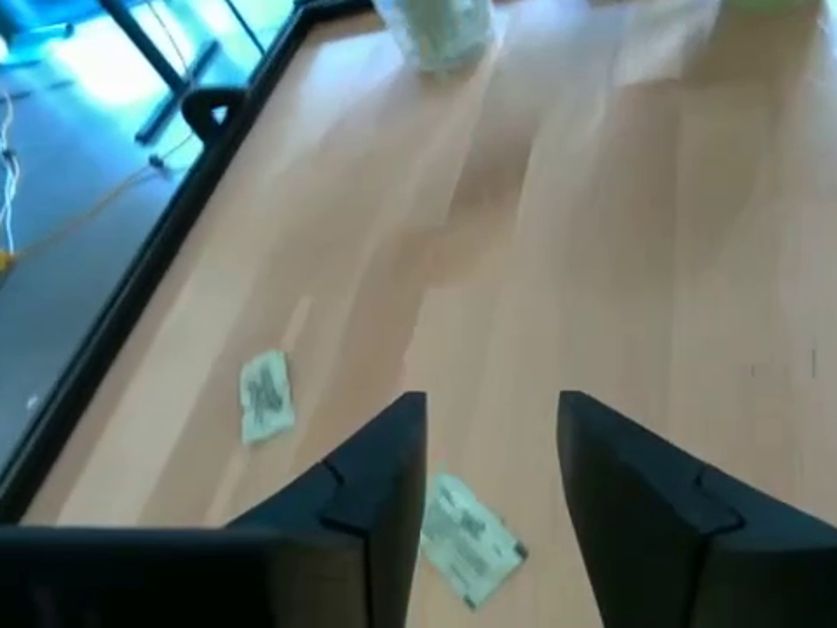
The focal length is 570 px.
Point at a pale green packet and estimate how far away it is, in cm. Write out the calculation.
Location: (471, 541)
Edges: (432, 565), (489, 509)
Size in pixels = √((489 - 432)² + (565 - 509)²) = 80 px
Physical size ≈ 3.6 cm
Distance from the camera = focal length × physical size / size in pixels = 570 × 3.6 / 80 = 25.6 cm
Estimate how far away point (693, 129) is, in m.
0.35
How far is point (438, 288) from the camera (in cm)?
34.9
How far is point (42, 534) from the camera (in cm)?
3.5
